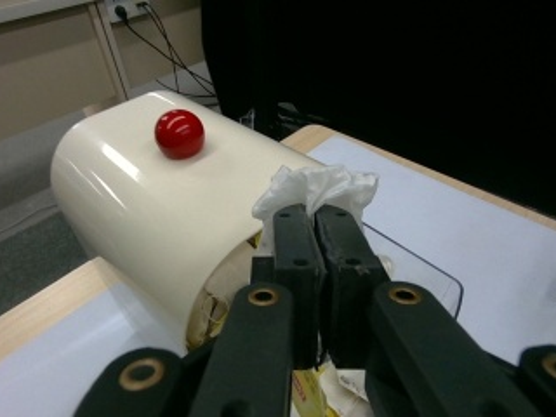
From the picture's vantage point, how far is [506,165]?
2.592ft

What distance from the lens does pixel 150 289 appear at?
0.171 metres

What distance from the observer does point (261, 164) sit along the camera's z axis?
0.622ft

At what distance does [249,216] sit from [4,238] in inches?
64.04

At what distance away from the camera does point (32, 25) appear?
1220 millimetres

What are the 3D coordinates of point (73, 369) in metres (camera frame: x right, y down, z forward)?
(-0.183, 0.144, 0.336)

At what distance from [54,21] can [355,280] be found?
155.3cm

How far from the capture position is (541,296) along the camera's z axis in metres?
0.371

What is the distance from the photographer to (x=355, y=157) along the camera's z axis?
559 millimetres

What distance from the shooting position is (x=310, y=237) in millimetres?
93

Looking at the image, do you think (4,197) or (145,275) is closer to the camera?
(145,275)

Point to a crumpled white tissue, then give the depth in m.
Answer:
(311, 185), 0.127 m

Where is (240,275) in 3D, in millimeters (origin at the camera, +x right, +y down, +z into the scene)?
(-22, 39, 221)

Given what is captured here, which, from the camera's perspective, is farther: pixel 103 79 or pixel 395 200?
pixel 103 79

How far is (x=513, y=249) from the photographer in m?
0.417

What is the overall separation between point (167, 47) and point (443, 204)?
4.807ft

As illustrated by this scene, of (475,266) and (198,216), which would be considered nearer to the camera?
(198,216)

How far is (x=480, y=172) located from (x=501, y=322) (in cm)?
58.0
